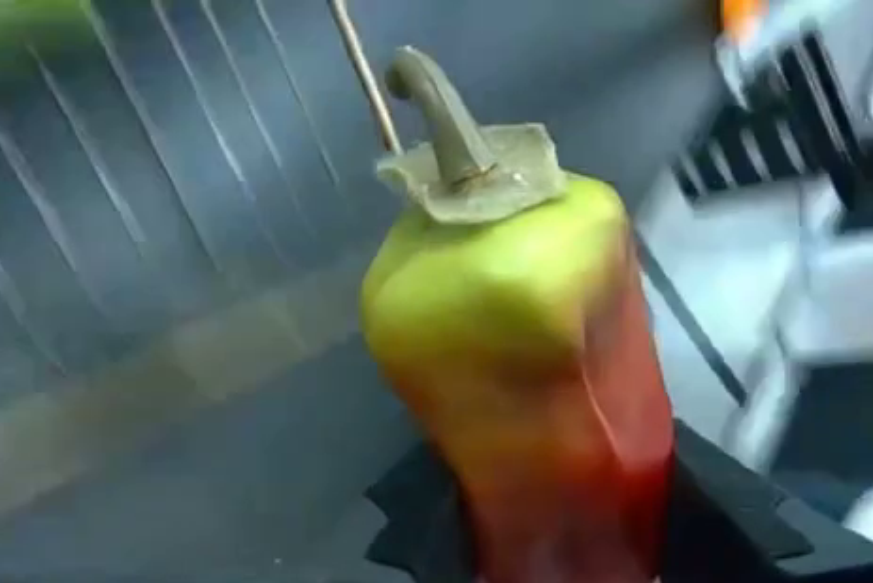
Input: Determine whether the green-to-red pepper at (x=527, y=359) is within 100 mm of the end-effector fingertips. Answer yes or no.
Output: yes
